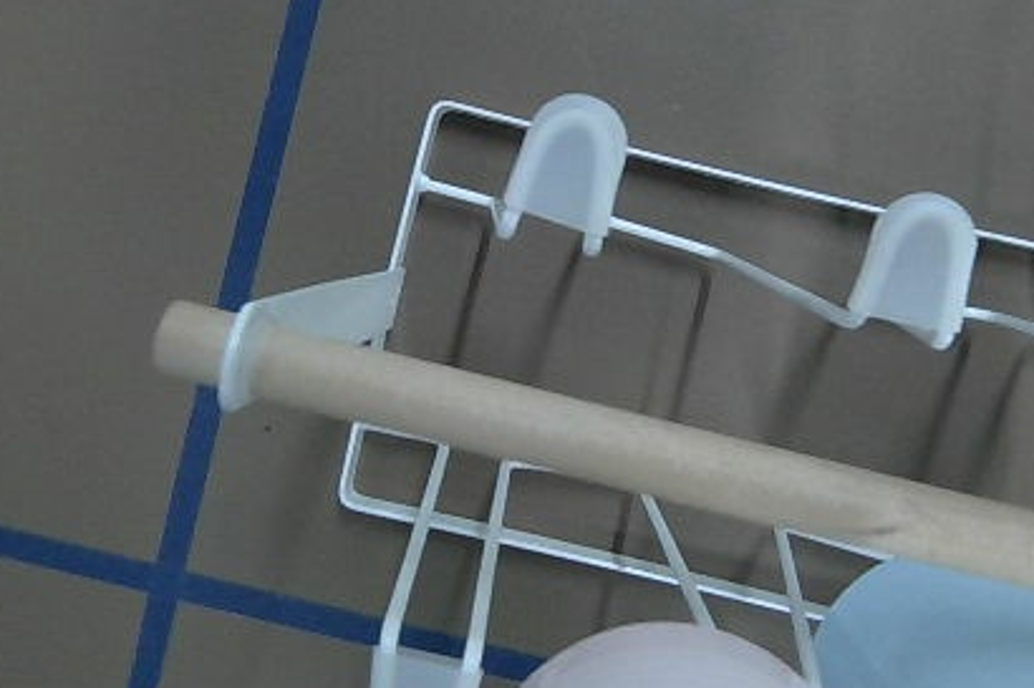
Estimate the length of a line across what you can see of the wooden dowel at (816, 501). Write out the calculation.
Actual span: about 1.3 cm
Endpoints: (809, 534), (826, 463)
Span in the image = sqrt((826 - 809)^2 + (534 - 463)^2) = 73 px
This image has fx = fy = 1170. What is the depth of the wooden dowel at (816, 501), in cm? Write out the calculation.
Depth = focal length * actual span / span in the image = 1170 * 1.3 / 73 = 20.8 cm
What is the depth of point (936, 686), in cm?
23.6
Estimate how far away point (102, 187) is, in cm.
37.9
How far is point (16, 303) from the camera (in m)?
0.38
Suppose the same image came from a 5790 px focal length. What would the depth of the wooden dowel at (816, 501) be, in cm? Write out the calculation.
Depth = focal length * actual span / span in the image = 5790 * 1.3 / 73 = 103.1 cm
